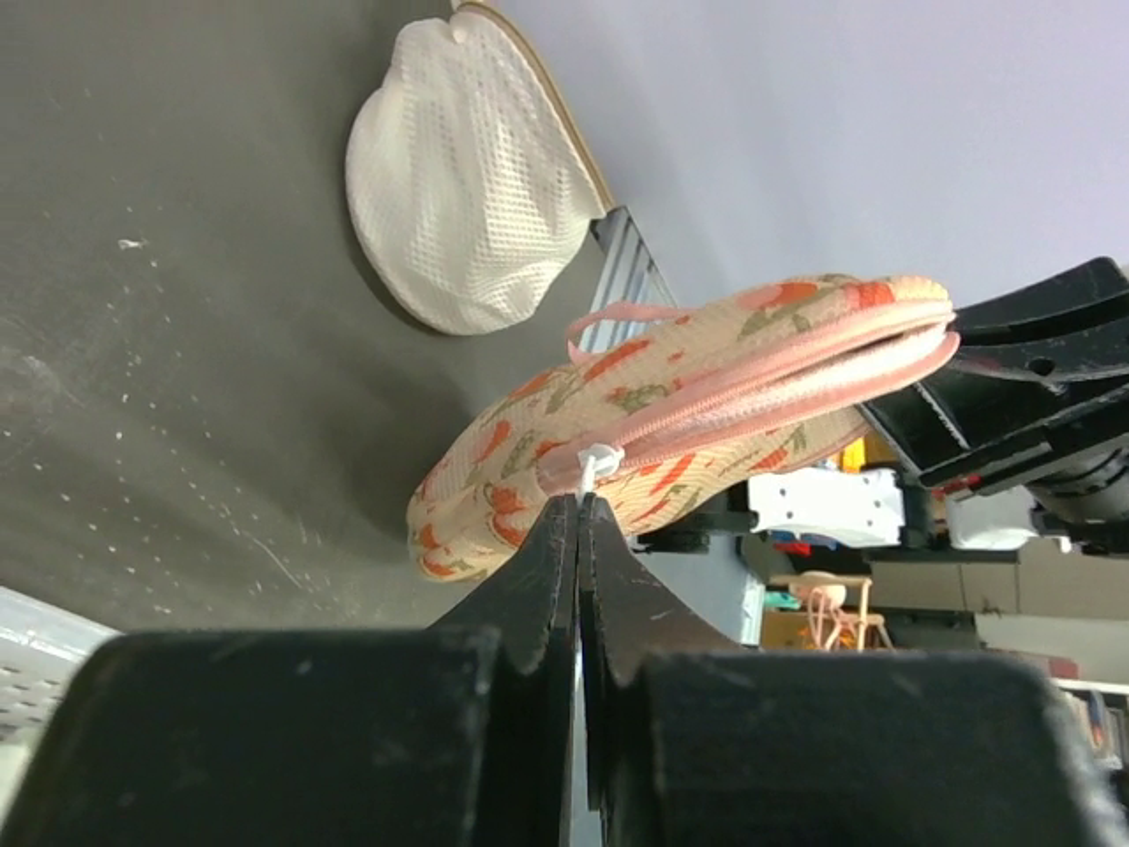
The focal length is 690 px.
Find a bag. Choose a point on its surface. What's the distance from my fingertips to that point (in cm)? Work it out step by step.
Where the fingertips would meet: at (577, 513), depth ≈ 14.9 cm
Bag: at (477, 189), depth ≈ 37.7 cm
Ahead = object depth - fingertip depth = 37.7 - 14.9 = 22.8 cm
Right of the fingertips ≈ -5.4 cm
Down from the fingertips ≈ -14.8 cm
Total distance = sqrt(ahead^2 + right^2 + down^2) = sqrt(22.8^2 + (-5.4)^2 + (-14.8)^2) = 27.7 cm
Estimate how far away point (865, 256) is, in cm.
69.1
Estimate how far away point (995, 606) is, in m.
4.154
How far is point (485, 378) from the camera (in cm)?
49.5
